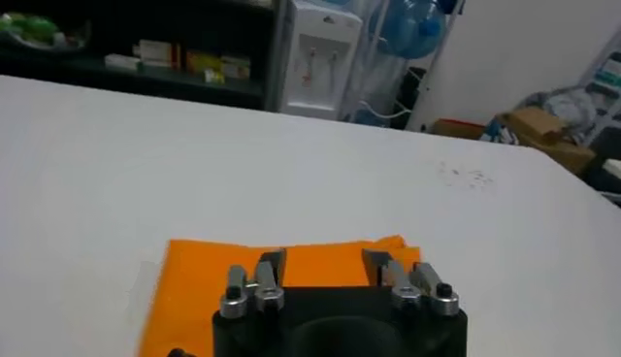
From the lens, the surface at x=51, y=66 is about 134 centimetres away.
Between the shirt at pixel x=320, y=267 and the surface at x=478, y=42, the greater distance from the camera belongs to the surface at x=478, y=42.
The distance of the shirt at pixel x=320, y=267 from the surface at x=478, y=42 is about 204 centimetres.
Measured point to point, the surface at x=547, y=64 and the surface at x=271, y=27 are 179 centimetres apart.
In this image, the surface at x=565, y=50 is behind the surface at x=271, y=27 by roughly 42 centimetres.
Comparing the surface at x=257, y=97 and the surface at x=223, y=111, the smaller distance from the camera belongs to the surface at x=223, y=111.
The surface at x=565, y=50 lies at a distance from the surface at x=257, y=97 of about 197 centimetres.
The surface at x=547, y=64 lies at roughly 205 centimetres from the camera.
